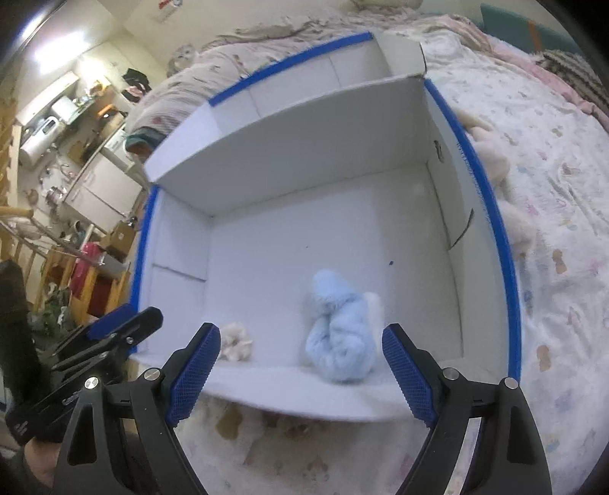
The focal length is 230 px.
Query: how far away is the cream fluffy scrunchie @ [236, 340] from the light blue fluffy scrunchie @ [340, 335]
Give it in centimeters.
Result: Roughly 14.3 centimeters in a straight line.
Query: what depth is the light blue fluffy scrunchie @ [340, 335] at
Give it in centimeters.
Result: Approximately 16.5 centimeters.
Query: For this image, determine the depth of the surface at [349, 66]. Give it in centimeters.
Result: Looks like 28.2 centimeters.
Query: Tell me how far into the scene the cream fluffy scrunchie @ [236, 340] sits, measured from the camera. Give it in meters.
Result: Roughly 0.255 meters.
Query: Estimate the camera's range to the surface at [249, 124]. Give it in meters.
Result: It's about 0.190 meters away.
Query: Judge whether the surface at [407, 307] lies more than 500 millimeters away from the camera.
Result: Nope.
